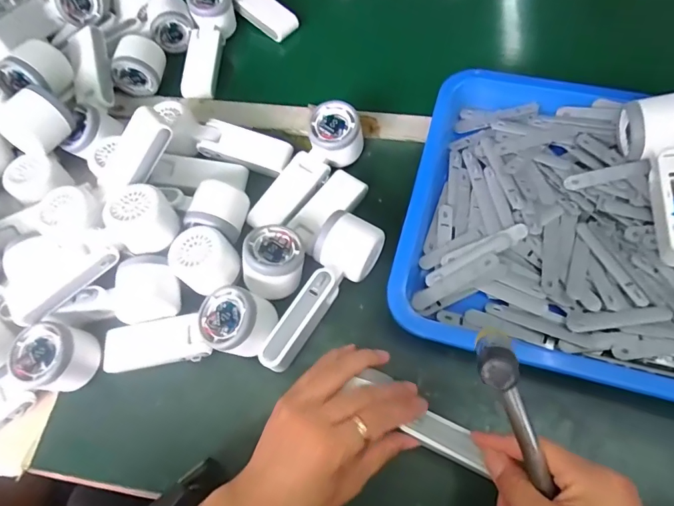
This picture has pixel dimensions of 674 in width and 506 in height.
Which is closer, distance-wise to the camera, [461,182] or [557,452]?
[557,452]

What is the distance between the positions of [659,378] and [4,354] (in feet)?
1.880

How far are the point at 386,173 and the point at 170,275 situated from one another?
0.856 feet

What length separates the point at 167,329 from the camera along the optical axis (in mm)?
428

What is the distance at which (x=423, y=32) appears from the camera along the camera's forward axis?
40.06 inches

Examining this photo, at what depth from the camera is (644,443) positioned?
0.386 meters

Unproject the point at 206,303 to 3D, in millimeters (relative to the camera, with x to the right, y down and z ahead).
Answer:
(-120, 47, 409)

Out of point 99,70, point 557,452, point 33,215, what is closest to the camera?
point 557,452

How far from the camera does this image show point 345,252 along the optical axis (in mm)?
429

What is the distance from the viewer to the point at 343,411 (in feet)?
1.053

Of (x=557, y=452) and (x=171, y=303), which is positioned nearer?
(x=557, y=452)

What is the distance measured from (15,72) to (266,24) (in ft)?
1.029

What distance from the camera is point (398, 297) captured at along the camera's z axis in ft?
1.363

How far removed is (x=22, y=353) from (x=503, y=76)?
1.916 ft

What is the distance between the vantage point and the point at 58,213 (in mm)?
441

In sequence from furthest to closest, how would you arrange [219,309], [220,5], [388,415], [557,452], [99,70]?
[220,5], [99,70], [219,309], [388,415], [557,452]

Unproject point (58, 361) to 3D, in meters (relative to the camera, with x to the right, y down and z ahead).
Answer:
(-0.245, 0.096, 0.392)

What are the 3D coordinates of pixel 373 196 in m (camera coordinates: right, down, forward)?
(0.041, -0.064, 0.506)

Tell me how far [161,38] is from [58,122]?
0.216 meters

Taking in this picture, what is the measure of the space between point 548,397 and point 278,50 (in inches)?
21.93

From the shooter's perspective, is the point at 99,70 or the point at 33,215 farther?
the point at 99,70

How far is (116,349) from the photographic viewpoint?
0.432 m

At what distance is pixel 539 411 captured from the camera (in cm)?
40.1
